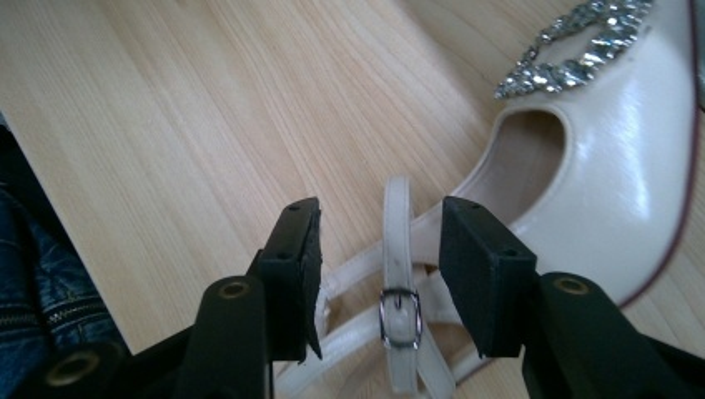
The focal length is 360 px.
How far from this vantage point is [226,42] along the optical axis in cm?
19.9

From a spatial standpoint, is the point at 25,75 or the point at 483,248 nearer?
the point at 483,248

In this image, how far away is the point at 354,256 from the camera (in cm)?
18.3

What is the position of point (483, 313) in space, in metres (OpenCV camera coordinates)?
(0.028, 0.024, 0.076)

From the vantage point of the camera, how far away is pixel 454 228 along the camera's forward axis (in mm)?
92

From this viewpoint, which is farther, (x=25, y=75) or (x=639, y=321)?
(x=25, y=75)

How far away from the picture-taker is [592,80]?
123mm

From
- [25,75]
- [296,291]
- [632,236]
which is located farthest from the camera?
[25,75]

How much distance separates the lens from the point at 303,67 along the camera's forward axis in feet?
0.63

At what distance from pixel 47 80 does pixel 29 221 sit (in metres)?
0.09

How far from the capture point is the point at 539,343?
2.60 inches

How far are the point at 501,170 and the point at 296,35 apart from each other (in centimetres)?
12.8

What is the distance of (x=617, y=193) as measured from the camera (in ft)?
0.37

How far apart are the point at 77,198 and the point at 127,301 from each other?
0.215ft

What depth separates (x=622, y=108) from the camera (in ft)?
0.40

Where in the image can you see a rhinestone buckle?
[582, 50]

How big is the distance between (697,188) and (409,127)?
0.14 metres

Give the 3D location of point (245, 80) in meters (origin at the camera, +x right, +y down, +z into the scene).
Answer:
(-0.058, -0.065, 0.196)
